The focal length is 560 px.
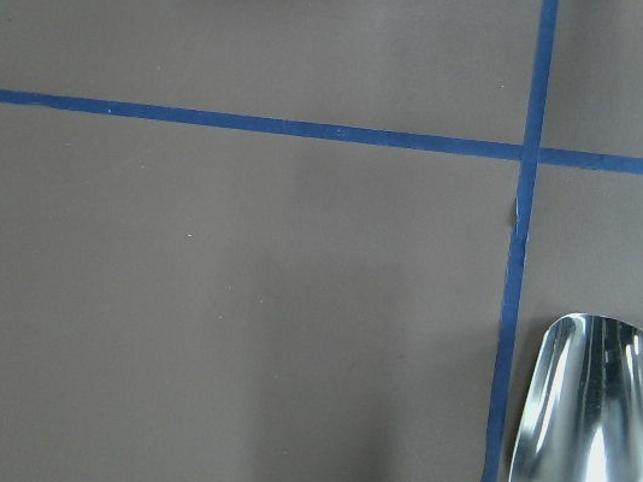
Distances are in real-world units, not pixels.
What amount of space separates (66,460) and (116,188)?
0.617 feet

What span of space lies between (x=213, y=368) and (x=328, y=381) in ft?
0.25

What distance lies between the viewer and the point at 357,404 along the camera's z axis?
35.6cm

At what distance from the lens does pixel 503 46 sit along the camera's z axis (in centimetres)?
35.2

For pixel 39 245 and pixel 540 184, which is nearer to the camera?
pixel 540 184

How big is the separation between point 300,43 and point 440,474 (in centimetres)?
29.2

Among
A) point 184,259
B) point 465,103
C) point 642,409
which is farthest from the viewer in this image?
point 184,259

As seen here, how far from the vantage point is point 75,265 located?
1.285 feet

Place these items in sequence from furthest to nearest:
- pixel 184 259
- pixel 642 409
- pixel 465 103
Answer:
pixel 184 259 → pixel 465 103 → pixel 642 409

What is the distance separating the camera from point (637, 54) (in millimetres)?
339

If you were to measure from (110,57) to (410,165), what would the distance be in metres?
0.23

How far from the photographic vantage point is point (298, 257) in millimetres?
367

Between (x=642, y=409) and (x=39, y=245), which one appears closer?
(x=642, y=409)

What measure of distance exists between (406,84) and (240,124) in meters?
0.12

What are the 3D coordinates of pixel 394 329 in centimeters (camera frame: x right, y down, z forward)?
(4.6, 5.6, 35.5)

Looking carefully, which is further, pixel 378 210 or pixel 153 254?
pixel 153 254

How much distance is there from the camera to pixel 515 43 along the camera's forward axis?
35.1 centimetres

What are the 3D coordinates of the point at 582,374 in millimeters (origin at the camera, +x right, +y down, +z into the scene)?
(151, 77, 323)

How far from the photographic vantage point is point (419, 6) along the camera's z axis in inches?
14.27

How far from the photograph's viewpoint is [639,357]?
1.048 feet

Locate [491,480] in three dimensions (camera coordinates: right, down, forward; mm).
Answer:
(104, 145, 341)

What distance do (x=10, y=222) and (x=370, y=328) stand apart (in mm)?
267

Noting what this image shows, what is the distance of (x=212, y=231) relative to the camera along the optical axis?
377 millimetres
